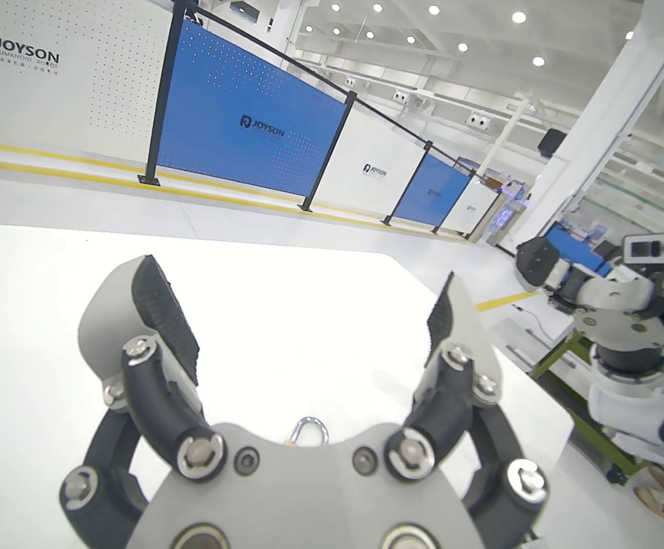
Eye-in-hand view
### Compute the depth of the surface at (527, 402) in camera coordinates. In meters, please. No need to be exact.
Approx. 0.5 m.

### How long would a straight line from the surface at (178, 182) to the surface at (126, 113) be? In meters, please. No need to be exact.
Approx. 0.5 m.

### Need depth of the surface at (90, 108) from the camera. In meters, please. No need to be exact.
Approx. 1.4 m.

